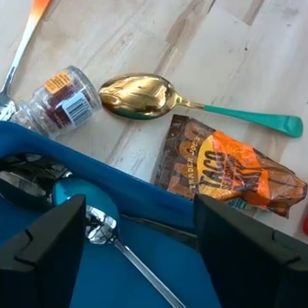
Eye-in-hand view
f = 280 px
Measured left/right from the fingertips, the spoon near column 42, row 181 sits 6.1 cm left.
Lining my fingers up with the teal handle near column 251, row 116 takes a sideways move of 11.2 cm right.
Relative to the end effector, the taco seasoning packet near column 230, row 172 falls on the right.
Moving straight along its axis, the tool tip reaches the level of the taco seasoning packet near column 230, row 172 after 11.7 cm.
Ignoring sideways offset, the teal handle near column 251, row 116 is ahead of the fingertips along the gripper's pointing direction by 15.2 cm.
